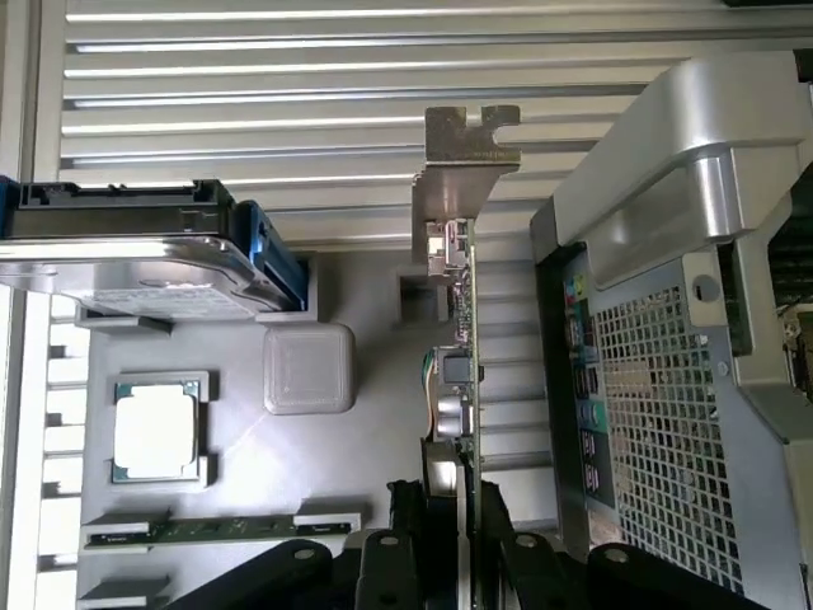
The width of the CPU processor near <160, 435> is 1.9 inches.
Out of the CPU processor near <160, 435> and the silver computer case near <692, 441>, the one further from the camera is the CPU processor.
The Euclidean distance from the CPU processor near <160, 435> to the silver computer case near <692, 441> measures 10.2 inches.
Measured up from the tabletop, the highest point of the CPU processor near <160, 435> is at 0.6 inches.
